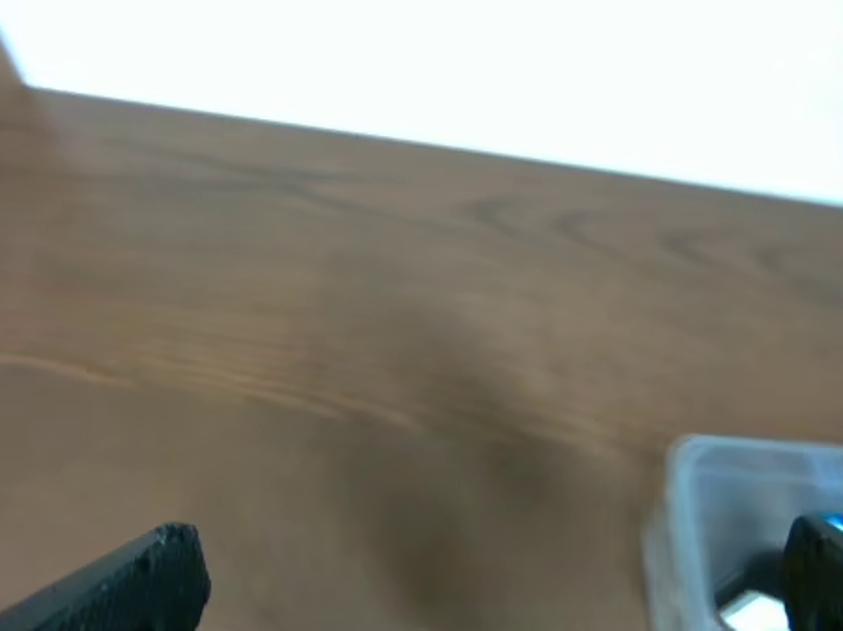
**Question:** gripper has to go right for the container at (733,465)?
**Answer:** yes

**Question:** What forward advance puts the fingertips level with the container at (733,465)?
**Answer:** Close to 0.226 metres.

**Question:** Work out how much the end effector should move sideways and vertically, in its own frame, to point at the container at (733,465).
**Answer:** Move 0.155 metres to the right and 0.160 metres down.

